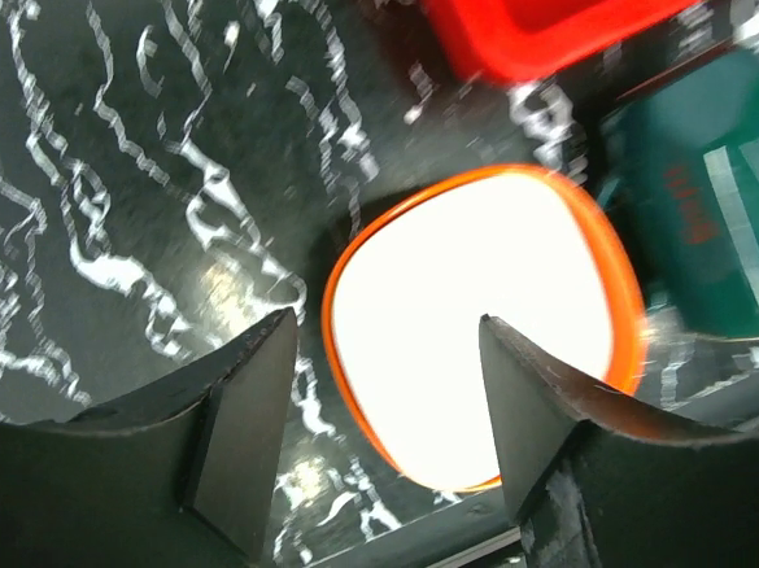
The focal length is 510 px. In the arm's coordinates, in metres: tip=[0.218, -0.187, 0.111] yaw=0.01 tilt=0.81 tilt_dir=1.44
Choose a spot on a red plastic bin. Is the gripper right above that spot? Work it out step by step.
Red plastic bin: pixel (518, 11)
Where the gripper would land: (381, 313)
Gap right in the image ≈ 0.071 m
Gap up in the image ≈ 0.133 m
Image right, in the arm's axes = (cos(yaw), sin(yaw)) = (cos(0.01), sin(0.01)) = (1.000, 0.010)
Image up, in the arm's axes = (-sin(yaw), cos(yaw)) = (-0.010, 1.000)
Move = gap right × image right + gap up × image up = 0.071 × (1.000, 0.010) + 0.133 × (-0.010, 1.000) = (0.070, 0.134) m
New position = tip + move = (0.218, -0.187) + (0.070, 0.134) = (0.288, -0.053) m
Distance to move = √(0.070² + 0.134²) = 0.151 m
Lined up (within 0.02 m)? 0.151 ≥ 0.02, so no
